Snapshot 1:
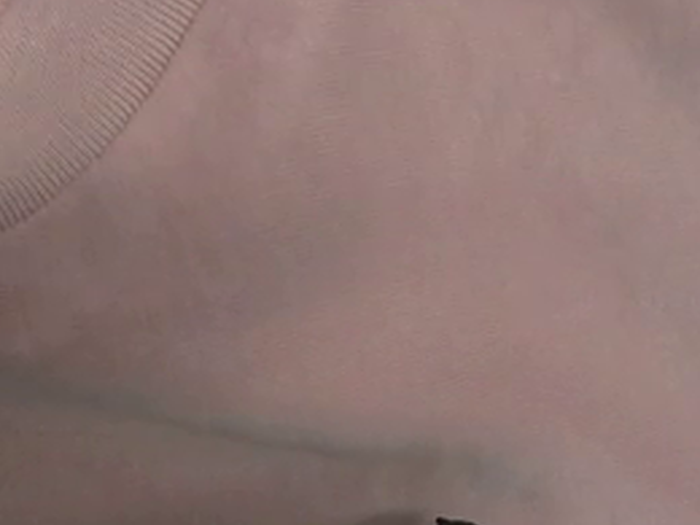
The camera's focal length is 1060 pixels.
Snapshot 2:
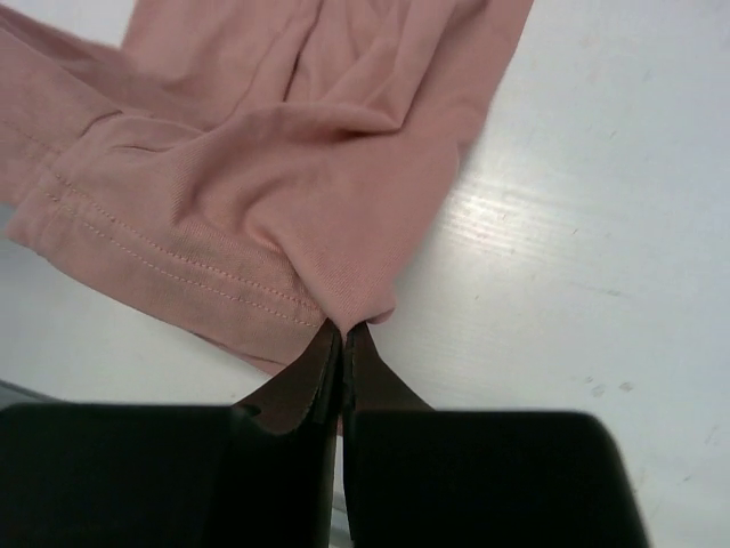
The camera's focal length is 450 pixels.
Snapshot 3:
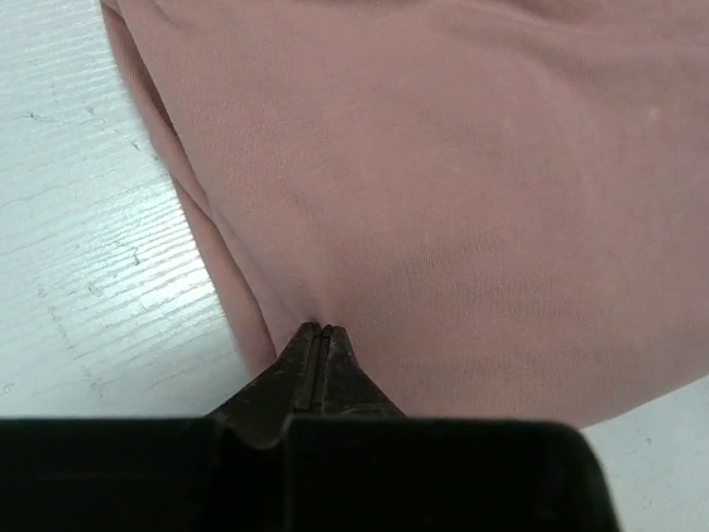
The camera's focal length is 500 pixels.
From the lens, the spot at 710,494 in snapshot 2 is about 24.0cm away.
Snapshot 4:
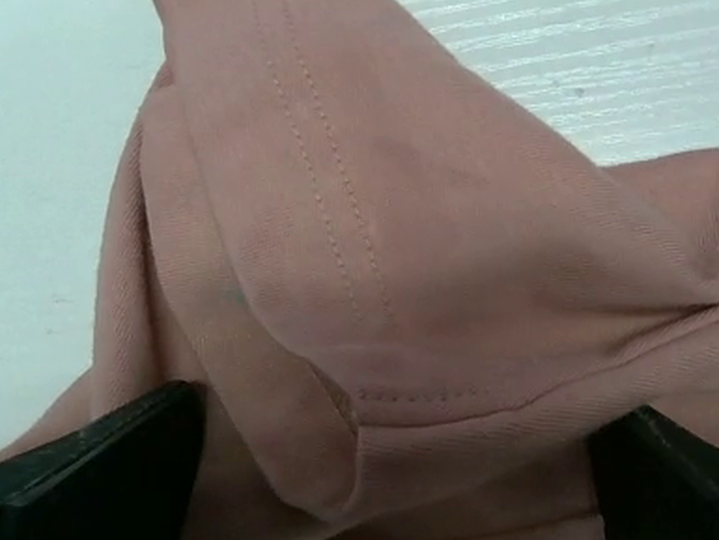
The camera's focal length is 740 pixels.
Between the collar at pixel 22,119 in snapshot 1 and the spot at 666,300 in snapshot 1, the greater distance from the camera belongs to the spot at 666,300 in snapshot 1.
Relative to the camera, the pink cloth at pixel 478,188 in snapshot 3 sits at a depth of 16.9cm.
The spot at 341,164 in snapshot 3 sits 16.4cm from the camera.
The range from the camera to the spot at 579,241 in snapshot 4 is 13.1cm.
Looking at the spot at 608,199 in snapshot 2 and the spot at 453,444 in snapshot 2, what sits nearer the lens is the spot at 453,444 in snapshot 2.
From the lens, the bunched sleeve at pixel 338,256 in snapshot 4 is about 13.8cm away.
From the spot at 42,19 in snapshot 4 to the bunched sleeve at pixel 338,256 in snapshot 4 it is 9.9cm.
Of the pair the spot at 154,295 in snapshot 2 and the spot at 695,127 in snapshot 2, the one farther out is the spot at 695,127 in snapshot 2.
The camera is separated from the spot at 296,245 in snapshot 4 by 13.8cm.
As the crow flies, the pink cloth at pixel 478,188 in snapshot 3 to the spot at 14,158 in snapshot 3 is 15.7cm.
